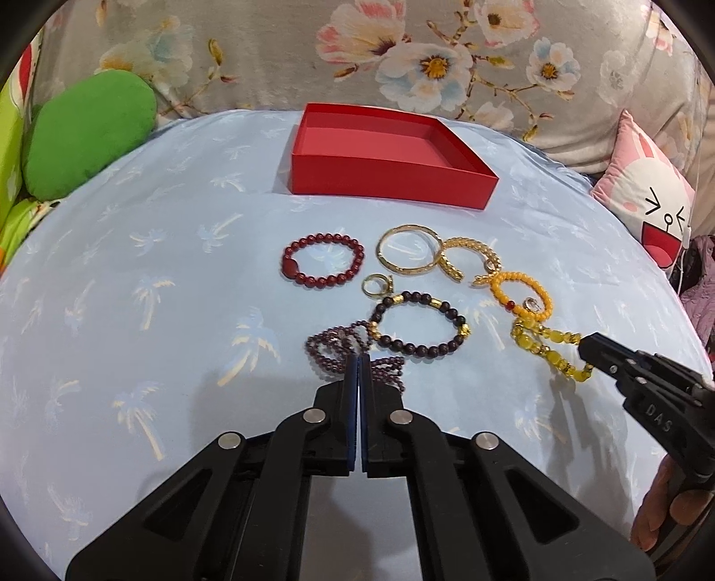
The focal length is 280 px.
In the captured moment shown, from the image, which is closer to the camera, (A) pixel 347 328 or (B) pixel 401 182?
(A) pixel 347 328

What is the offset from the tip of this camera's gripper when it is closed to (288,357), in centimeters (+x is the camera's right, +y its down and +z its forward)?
(-4.2, 0.6, 3.1)

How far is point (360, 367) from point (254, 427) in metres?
0.08

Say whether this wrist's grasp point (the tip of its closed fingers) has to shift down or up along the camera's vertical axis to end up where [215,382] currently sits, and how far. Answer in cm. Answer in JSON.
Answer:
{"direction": "down", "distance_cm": 2.0}

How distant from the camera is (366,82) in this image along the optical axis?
0.48 m

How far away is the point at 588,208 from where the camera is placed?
45.0 centimetres

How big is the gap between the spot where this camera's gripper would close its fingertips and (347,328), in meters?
0.05

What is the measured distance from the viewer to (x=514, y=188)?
391 millimetres

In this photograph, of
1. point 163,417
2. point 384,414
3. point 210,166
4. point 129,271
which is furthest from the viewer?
point 210,166

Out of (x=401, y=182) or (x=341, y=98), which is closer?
(x=401, y=182)

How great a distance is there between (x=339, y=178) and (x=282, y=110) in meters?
0.43

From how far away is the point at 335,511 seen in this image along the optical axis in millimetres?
107

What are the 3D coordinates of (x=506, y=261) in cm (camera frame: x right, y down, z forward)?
(15.1, -3.0, 25.0)

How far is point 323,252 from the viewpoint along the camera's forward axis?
8.77 inches

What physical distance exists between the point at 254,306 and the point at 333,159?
15.8 centimetres

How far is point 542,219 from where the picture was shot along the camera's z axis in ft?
1.12

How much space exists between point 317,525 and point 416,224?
0.26 meters

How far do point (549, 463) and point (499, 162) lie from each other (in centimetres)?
51.5

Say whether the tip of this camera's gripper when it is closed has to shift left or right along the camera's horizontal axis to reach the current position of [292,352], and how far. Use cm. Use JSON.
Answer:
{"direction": "left", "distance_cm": 4.0}

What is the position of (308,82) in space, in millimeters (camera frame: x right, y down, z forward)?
(-107, -452, 465)

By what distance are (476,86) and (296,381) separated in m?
0.70

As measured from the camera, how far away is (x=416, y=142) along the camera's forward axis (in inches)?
16.96

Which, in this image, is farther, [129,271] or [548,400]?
[129,271]

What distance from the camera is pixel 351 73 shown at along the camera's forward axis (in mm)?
460

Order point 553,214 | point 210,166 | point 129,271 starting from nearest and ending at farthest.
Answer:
point 129,271
point 210,166
point 553,214

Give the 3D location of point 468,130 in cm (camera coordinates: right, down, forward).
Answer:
(23.5, -33.8, 47.8)

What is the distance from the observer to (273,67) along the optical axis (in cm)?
41.7
